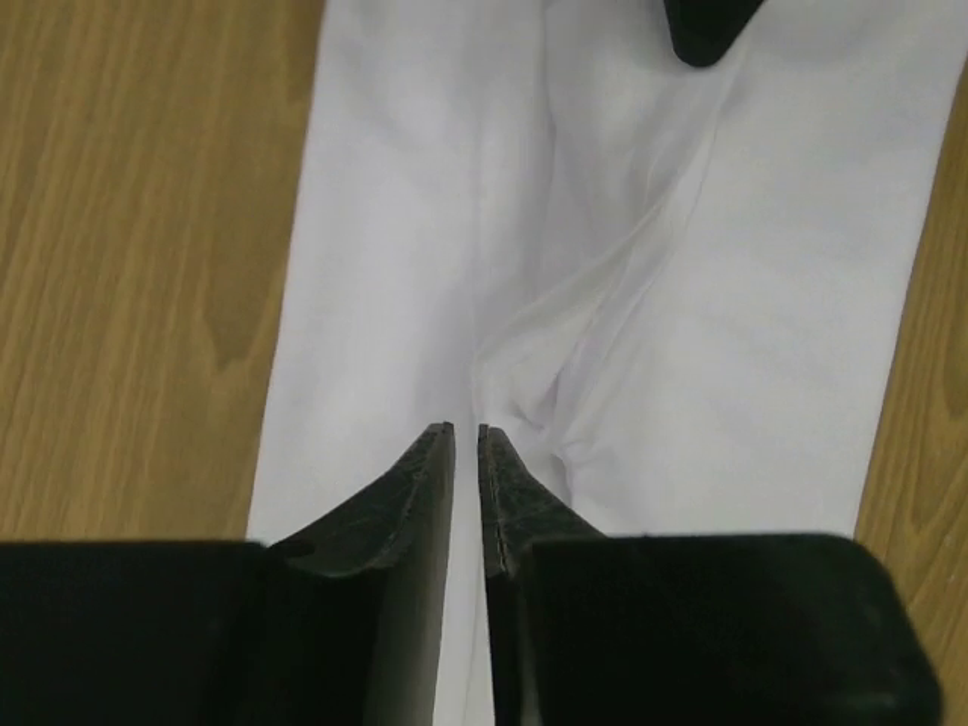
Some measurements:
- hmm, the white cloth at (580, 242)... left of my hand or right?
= right
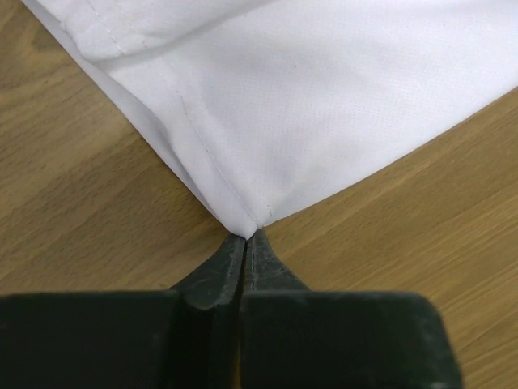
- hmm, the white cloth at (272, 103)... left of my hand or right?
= right
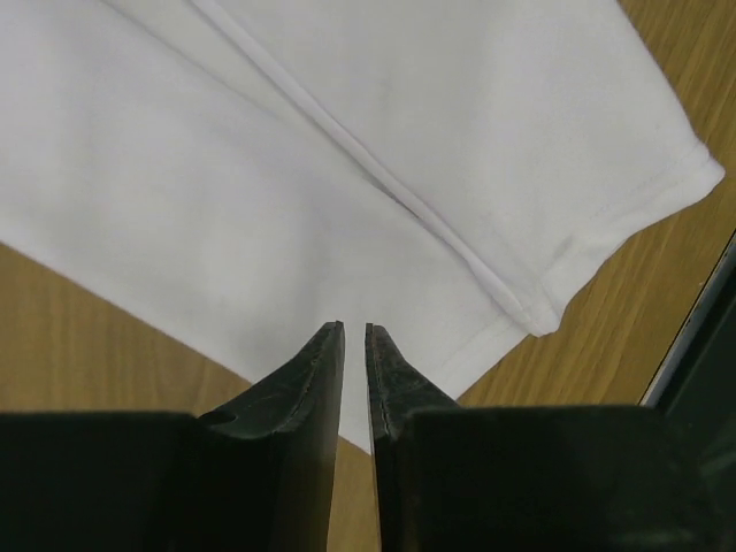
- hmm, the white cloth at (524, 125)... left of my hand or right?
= right
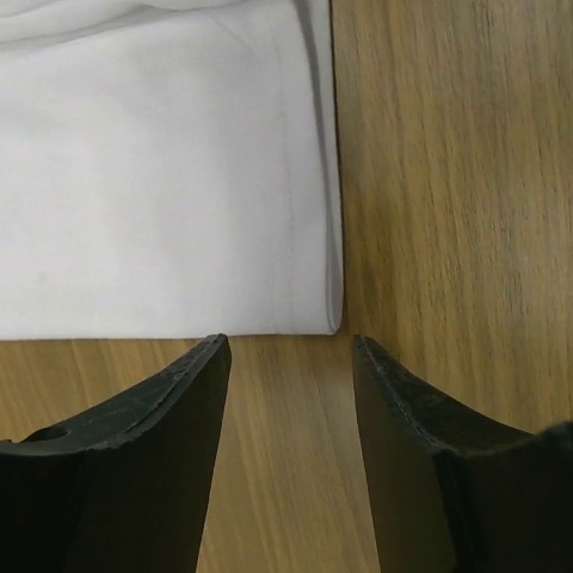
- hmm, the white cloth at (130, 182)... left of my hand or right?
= left
